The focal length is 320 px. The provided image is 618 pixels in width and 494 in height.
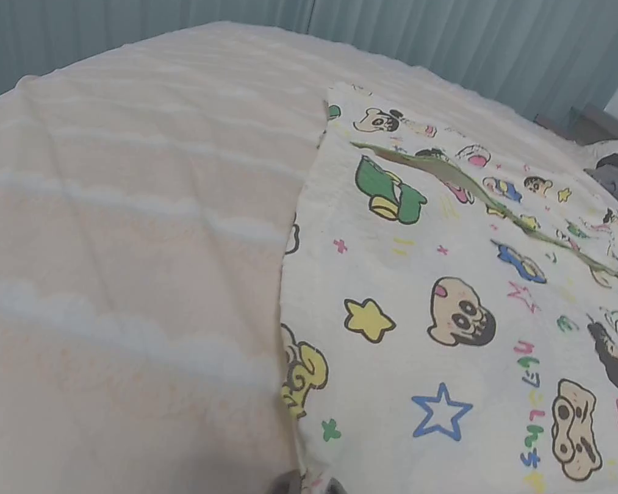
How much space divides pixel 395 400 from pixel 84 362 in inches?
4.26

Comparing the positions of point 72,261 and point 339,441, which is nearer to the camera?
point 339,441

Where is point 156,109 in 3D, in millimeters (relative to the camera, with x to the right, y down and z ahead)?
(-138, -131, 271)

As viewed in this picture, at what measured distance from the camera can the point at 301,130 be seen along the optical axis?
0.953 ft

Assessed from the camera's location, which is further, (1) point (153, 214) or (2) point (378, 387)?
(1) point (153, 214)

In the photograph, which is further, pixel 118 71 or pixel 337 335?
pixel 118 71

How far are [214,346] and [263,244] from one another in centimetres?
6.1

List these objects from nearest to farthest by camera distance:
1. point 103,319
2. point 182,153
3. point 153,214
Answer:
point 103,319
point 153,214
point 182,153

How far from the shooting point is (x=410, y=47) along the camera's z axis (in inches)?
52.44

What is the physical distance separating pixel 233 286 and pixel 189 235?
0.04 metres

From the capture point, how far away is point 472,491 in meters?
0.08

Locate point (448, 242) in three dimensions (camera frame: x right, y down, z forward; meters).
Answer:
(0.084, -0.005, 0.184)

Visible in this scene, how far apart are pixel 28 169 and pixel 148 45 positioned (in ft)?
1.78

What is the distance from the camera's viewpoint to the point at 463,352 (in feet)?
0.40

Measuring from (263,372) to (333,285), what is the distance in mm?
49

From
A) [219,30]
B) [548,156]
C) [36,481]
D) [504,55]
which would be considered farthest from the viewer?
[504,55]

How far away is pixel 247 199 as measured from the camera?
182 millimetres

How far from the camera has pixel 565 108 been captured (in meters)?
1.52

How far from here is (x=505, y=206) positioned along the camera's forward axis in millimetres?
262

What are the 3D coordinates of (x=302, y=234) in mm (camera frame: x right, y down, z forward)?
(-3, -6, 159)

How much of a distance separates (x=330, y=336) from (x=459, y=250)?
11.3 centimetres

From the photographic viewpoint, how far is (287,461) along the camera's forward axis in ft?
0.26

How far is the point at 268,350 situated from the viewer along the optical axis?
0.11 metres
